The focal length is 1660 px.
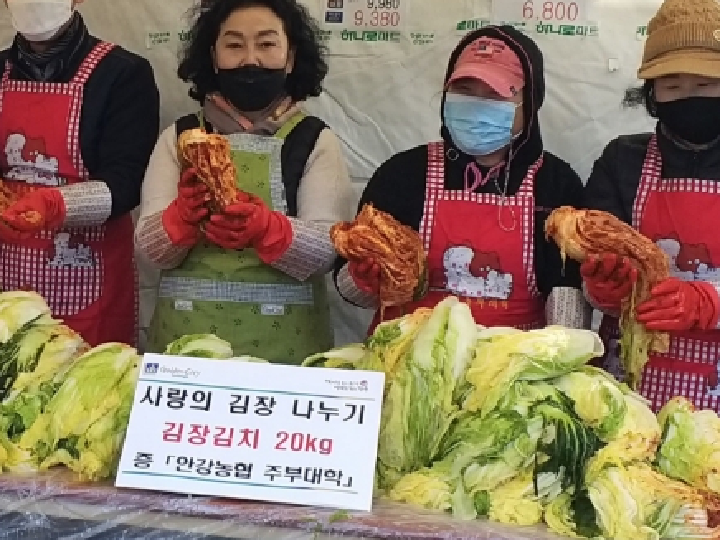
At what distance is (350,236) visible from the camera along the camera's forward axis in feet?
13.6

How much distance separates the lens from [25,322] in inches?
154

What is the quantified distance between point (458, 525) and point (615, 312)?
0.92m

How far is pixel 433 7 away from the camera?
5218 mm

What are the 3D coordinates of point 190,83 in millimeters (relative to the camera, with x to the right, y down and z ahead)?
(-521, -576, 5137)

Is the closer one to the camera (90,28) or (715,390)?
(715,390)

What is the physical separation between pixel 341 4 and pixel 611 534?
2404 millimetres

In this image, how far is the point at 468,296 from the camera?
4403 millimetres

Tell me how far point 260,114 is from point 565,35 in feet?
3.36

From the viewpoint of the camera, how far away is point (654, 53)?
422 cm

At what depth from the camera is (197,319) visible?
4.69m

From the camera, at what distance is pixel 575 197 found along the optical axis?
443cm

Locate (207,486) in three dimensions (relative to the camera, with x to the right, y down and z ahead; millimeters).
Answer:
(-321, 457, 3500)

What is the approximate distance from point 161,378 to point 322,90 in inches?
73.6

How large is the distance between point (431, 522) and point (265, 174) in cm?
153

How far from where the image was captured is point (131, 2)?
5394 mm

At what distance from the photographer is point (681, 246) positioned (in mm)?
4247

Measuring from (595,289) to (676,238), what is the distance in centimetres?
39

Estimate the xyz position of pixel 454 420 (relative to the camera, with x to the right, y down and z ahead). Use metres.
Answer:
(0.20, 0.32, 3.58)
